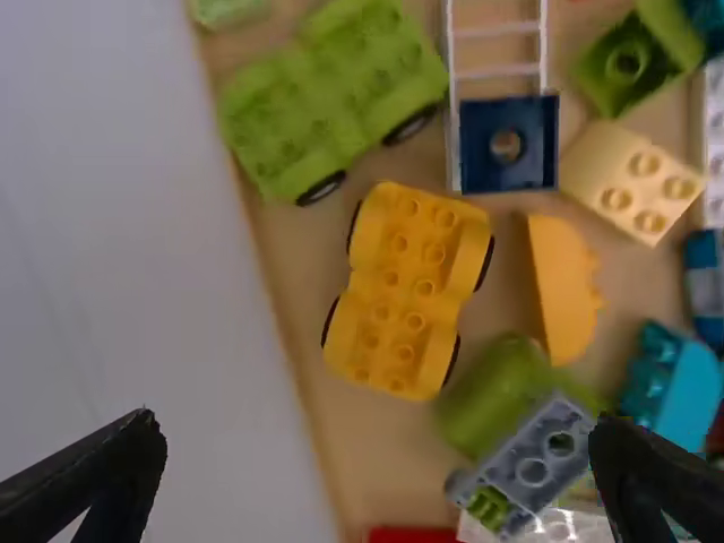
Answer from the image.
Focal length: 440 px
Prompt: Discarding the one that sits lower in the picture, which of the grey block at (532, 462) or the yellow curved block at (562, 289) is kept?
Response: The yellow curved block.

Prompt: After a quarter turn to the right, which edge would the grey block at (532, 462) be closer to, the bottom or top?
Response: Bottom.

Prompt: Would you disagree or agree that, from the camera's view, the yellow curved block at (562, 289) is not on the gripper's left?
Response: Agree.

Prompt: In a y-up frame laid over the photo, is the y component of the offset vector from the yellow curved block at (562, 289) toward the grey block at (532, 462) positive or negative?
Response: Negative.

